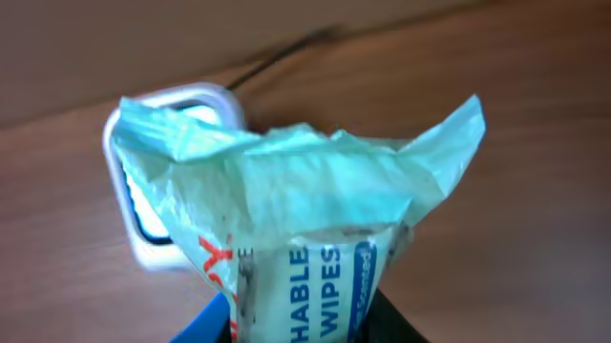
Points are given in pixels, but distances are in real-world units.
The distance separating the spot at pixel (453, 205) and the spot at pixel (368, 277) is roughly 7.7 inches.
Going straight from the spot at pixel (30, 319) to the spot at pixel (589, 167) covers 18.6 inches.
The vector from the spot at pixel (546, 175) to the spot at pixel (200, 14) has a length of 13.1 inches.
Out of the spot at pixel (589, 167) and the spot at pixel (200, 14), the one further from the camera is the spot at pixel (200, 14).
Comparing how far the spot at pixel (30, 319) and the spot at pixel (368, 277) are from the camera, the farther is the spot at pixel (30, 319).
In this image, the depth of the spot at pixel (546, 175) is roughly 8.8 inches.
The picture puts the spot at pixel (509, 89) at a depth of 9.5 inches.
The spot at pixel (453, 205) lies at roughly 9.1 inches from the camera.
